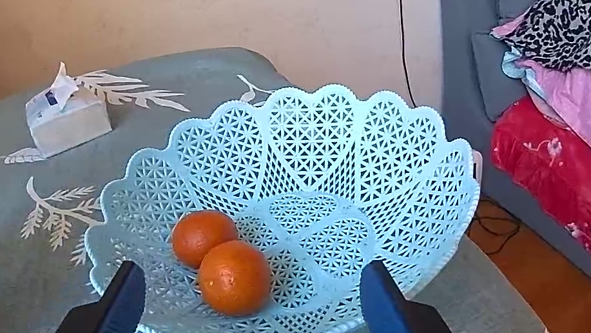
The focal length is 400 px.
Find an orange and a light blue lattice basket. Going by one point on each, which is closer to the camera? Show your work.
Orange: at (233, 279), depth: about 18.8 cm
Light blue lattice basket: at (330, 179), depth: about 28.0 cm
Comparison: 18.8 < 28.0
Answer: orange
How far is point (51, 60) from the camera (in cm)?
111.7
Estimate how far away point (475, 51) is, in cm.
121.0
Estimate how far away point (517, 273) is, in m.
1.008
